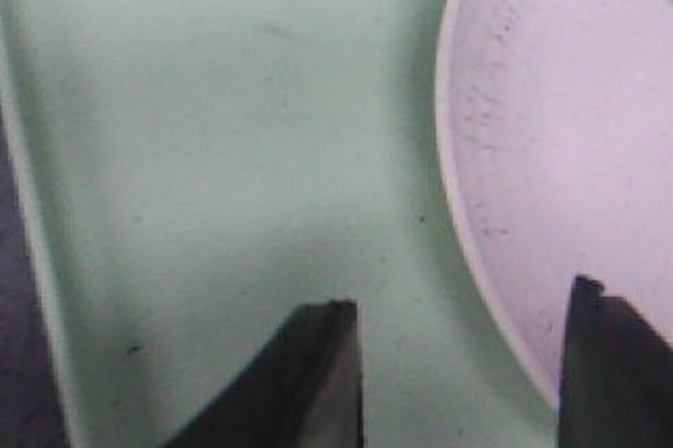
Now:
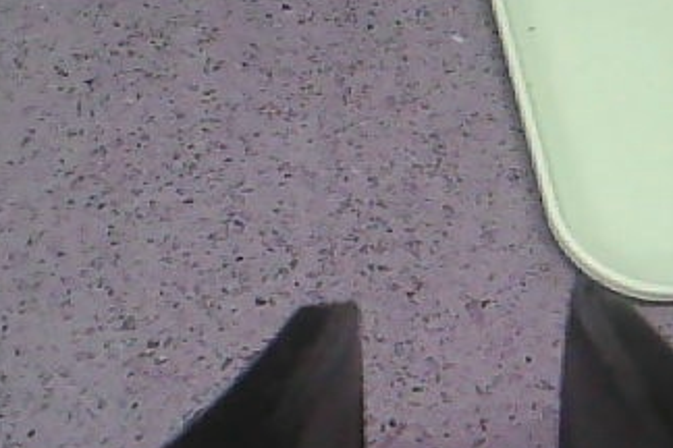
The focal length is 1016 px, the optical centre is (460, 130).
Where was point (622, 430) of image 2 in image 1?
on the gripper
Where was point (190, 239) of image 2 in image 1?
out of view
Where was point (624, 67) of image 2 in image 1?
hidden
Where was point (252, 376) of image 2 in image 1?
on the gripper
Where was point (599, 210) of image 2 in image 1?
out of view
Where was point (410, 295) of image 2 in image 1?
out of view
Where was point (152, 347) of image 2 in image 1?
out of view
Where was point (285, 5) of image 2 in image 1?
out of view
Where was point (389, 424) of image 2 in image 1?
out of view
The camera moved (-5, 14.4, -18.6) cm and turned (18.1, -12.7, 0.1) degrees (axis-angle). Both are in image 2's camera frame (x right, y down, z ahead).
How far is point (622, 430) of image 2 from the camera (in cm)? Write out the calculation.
Same point in image 1: it moves with the camera, so can't triangulate
Estimated depth ≈ 9.4 cm
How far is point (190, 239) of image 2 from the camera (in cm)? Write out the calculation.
Same point in image 1: out of view, so can't triangulate
Estimated depth ≈ 31.0 cm
